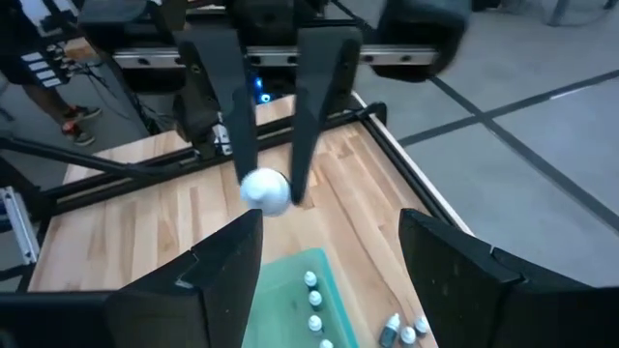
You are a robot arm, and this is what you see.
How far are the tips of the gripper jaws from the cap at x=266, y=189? ~0.028 metres.
